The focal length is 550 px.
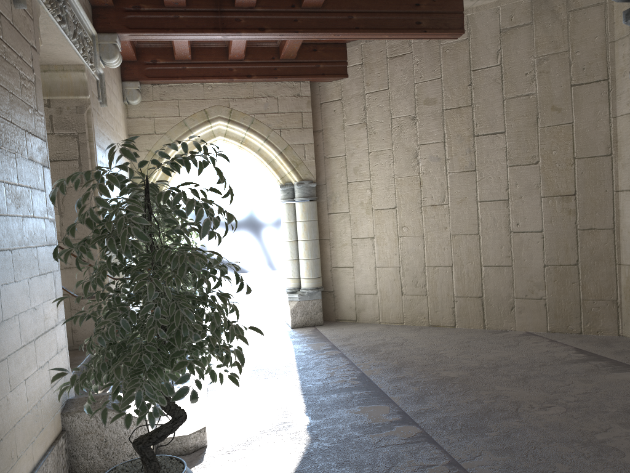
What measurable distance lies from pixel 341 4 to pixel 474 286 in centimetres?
312

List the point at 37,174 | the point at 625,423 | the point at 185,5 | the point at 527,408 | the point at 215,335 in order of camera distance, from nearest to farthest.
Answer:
the point at 215,335, the point at 37,174, the point at 625,423, the point at 527,408, the point at 185,5

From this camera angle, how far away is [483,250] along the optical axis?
5756 millimetres

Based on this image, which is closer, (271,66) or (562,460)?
(562,460)

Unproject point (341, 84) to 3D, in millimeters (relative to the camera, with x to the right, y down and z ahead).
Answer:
(319, -2119, 6500)

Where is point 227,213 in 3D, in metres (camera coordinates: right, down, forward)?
(-0.33, -0.18, 2.06)

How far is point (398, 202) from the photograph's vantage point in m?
6.24

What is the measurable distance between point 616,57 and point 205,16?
3.68 m

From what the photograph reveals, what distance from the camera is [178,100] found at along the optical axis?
6221 mm

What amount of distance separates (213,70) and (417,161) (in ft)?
8.24

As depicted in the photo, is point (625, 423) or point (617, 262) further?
point (617, 262)

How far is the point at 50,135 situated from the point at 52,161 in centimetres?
20

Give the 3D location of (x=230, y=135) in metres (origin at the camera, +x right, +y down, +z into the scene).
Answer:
(-1.01, -1.51, 6.51)

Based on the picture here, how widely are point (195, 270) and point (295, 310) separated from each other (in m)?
4.65

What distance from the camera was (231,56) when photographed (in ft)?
19.8

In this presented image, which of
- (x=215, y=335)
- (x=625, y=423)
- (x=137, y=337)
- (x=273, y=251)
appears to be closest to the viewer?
(x=215, y=335)

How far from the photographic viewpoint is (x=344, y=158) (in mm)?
6581

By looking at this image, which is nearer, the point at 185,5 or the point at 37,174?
the point at 37,174

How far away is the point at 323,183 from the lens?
6.77 m

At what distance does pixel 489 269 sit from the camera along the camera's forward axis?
5744 millimetres

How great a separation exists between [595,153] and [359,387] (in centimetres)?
317

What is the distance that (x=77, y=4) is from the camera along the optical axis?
12.3 feet

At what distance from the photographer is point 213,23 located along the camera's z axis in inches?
185
